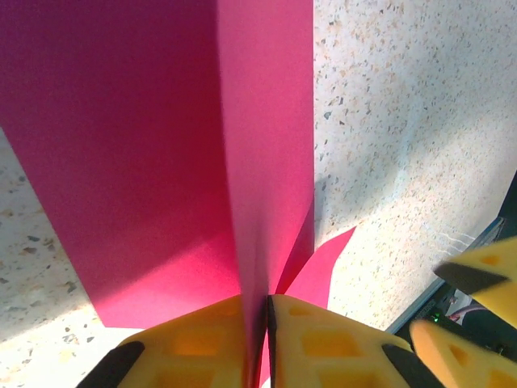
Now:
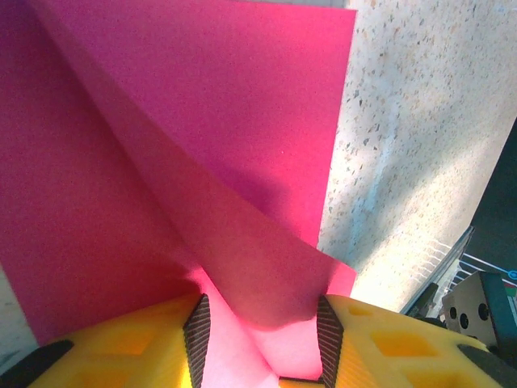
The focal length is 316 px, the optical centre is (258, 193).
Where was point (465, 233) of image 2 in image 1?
[493, 224]
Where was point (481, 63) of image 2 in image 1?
[480, 35]
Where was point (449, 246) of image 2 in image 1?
[472, 237]
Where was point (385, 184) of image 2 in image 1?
[364, 162]
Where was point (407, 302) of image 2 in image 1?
[421, 294]
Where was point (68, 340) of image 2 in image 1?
on the gripper
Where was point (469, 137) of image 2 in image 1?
[477, 116]
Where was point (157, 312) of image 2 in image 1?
on the gripper
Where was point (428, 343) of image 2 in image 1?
on the gripper
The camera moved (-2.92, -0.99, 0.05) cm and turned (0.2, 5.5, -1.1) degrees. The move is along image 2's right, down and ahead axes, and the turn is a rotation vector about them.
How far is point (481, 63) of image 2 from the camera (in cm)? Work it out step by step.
Same point in image 1: (480, 35)
Lens distortion: small
Corrected for the turn = (480, 35) rotated by (-0.2, -5.5, 1.1) degrees = (440, 49)
Parallax in x = 440 - 481 = -41 px
Pixels from centre = 440 - 258 = 182 px
Depth = (focal length * move right - pixels from centre * move ahead) / parallax = (316 * (-2.92) - 182 * 0.05) / (-41) = (-922.72 - 9.1) / (-41) = -931.82 / (-41) = 22.7 cm
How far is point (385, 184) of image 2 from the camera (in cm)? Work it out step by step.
Same point in image 1: (364, 162)
Lens distortion: small
Corrected for the turn = (364, 162) rotated by (-0.2, -5.5, 1.1) degrees = (332, 166)
Parallax in x = 332 - 385 = -53 px
Pixels from centre = 332 - 258 = 74 px
Depth = (focal length * move right - pixels from centre * move ahead) / parallax = (316 * (-2.92) - 74 * 0.05) / (-53) = (-922.72 - 3.7) / (-53) = -926.42 / (-53) = 17.5 cm
